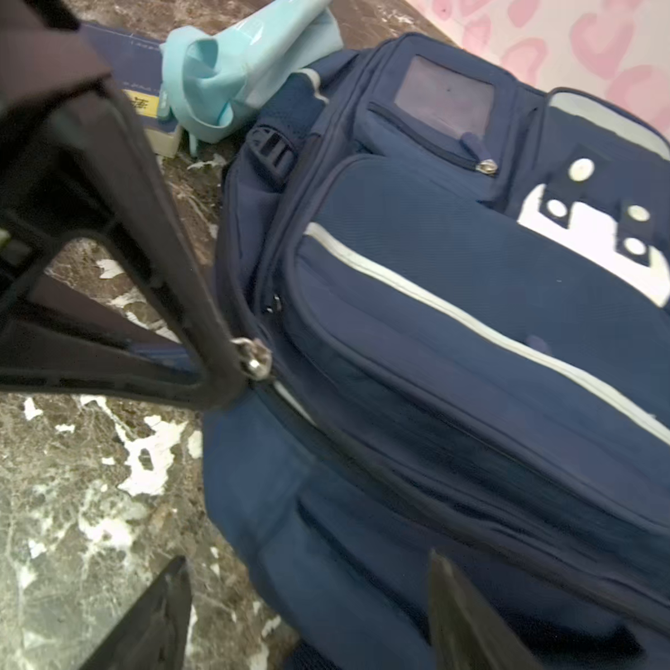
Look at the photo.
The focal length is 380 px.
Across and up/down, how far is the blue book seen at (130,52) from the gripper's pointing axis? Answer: 14.6 cm to the left, 14.5 cm up.
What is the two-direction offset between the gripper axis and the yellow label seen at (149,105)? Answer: 11.5 cm to the left, 10.5 cm up.
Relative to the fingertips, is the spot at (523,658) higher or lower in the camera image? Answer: Lower.
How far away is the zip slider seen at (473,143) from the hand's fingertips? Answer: Around 29.0 cm.
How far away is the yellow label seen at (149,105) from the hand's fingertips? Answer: Around 30.8 cm.
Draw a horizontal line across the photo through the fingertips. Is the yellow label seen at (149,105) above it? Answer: Yes.
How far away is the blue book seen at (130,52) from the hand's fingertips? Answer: Around 38.6 cm.
